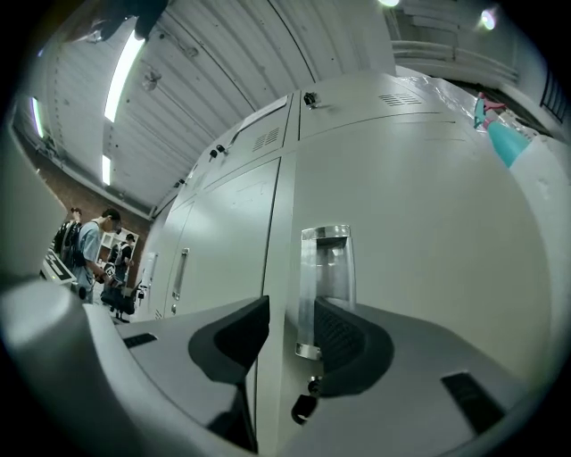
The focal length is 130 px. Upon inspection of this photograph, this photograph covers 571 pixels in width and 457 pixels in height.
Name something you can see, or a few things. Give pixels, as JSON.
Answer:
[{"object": "dark key", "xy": [302, 408]}]

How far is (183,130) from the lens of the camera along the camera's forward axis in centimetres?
149.5

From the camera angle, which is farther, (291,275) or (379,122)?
(379,122)

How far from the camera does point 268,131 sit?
0.298 meters

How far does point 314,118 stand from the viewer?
0.228m

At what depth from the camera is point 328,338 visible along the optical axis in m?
0.080

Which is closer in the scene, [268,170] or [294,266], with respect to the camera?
[294,266]

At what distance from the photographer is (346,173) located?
5.42 inches

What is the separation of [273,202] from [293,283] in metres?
0.105

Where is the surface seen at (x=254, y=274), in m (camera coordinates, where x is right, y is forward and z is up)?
(-0.034, 0.142, -0.050)

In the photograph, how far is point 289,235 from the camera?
14.1 cm

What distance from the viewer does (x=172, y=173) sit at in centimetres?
228.5

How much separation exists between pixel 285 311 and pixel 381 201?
0.132 meters

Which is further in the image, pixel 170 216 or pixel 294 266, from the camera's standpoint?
pixel 170 216

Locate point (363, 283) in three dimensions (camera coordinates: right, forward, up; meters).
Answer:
(0.059, 0.090, -0.042)

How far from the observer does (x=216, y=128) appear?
1.560 meters

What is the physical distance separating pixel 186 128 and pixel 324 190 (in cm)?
250.5

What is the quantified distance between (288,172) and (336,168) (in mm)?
69
